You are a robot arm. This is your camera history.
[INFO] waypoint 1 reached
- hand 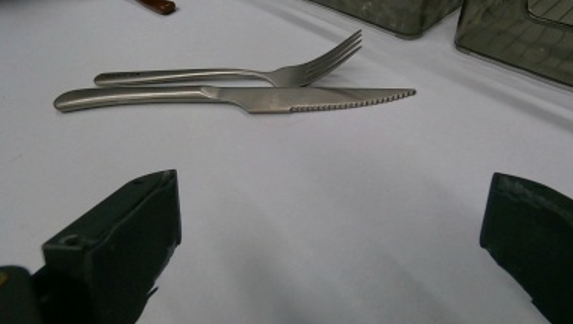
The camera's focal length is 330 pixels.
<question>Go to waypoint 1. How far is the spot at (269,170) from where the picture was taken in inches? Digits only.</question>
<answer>6.4</answer>
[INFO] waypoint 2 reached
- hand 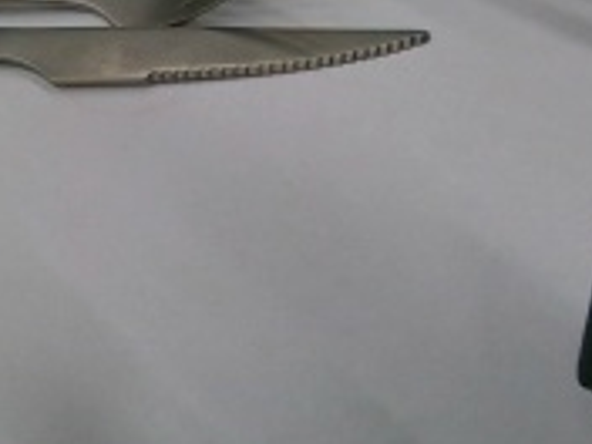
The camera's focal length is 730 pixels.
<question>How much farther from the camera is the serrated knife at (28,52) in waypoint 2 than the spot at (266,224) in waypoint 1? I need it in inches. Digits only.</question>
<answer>1.6</answer>
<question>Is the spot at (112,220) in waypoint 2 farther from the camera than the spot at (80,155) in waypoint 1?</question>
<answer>no</answer>
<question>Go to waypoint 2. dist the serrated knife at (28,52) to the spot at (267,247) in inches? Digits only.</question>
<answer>3.5</answer>
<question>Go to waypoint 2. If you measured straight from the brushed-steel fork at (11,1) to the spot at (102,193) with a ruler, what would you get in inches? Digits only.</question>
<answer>3.1</answer>
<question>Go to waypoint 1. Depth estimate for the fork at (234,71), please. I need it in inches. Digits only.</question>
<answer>8.4</answer>
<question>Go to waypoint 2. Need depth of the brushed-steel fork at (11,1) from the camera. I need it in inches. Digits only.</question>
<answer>7.9</answer>
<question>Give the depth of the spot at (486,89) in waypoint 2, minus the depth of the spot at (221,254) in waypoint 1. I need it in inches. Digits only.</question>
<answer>1.6</answer>
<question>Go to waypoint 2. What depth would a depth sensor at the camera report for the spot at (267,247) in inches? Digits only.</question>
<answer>6.0</answer>
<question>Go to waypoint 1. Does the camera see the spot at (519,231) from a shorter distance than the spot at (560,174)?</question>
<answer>yes</answer>
